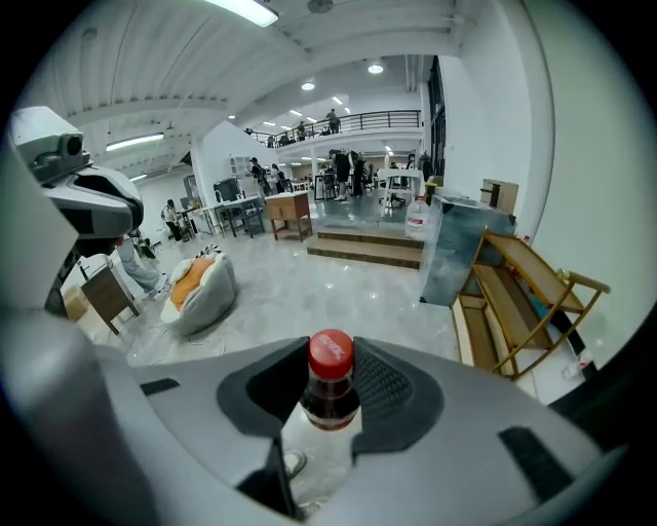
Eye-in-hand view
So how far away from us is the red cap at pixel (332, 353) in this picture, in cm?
9.6 cm
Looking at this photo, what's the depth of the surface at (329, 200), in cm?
440.7 cm
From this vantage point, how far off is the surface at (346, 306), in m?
1.274 m
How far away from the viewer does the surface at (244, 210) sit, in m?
2.967 m
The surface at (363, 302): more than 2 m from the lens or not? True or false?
false
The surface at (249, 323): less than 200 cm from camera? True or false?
true
